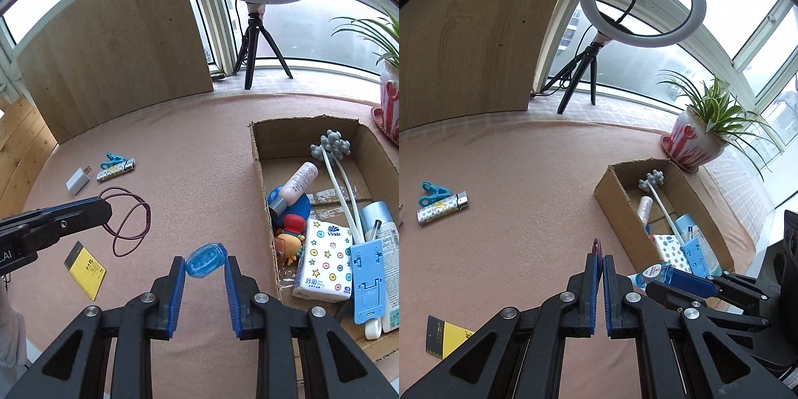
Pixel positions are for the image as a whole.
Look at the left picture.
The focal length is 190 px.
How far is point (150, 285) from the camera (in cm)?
20.3
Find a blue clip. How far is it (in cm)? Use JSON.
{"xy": [114, 159], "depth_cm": 31.2}
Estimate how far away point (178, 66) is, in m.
0.332
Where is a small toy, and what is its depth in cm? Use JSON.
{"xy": [289, 239], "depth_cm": 16.5}
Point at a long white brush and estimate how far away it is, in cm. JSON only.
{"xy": [336, 185], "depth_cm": 16.1}
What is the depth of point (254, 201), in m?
0.222
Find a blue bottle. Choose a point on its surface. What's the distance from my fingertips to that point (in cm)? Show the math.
Where the fingertips would meet: pixel (205, 264), depth ≈ 12.9 cm
Blue bottle: pixel (207, 260), depth ≈ 10.7 cm
Ahead = object depth - fingertip depth = 10.7 - 12.9 = -2.2 cm
Right of the fingertips ≈ 0.1 cm
Down from the fingertips ≈ -0.9 cm
Distance = sqrt(ahead^2 + right^2 + down^2) = sqrt((-2.2)^2 + 0.1^2 + (-0.9)^2) = 2.4 cm
